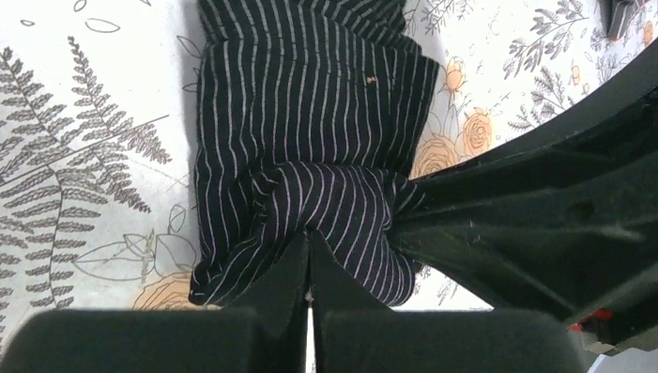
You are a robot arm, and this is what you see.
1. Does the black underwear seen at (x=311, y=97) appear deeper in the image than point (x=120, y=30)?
Yes
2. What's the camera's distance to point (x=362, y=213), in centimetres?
15.6
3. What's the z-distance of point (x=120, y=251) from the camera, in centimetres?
13.7
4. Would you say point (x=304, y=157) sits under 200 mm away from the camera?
Yes
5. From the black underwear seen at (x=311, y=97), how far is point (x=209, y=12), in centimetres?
4.8
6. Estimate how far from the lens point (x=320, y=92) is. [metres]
0.161
